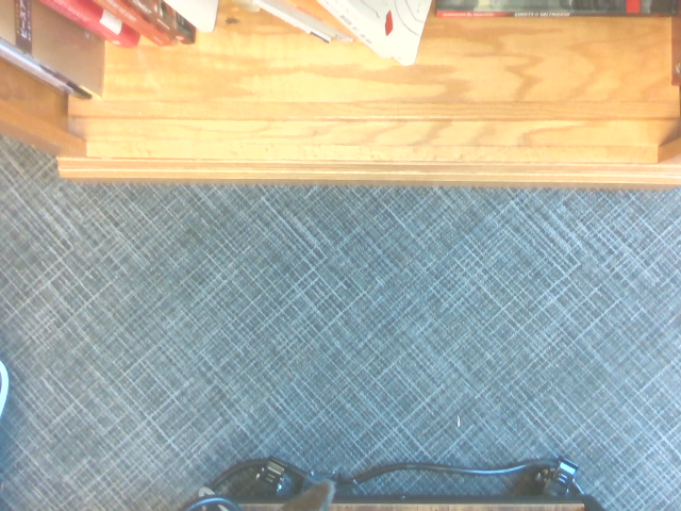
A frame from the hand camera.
the spot at pixel (428, 175) depth from viewpoint: 878 millimetres
the spot at pixel (173, 101) camera distance: 836 millimetres
the spot at pixel (584, 145) distance from the spot at pixel (169, 124): 534 millimetres
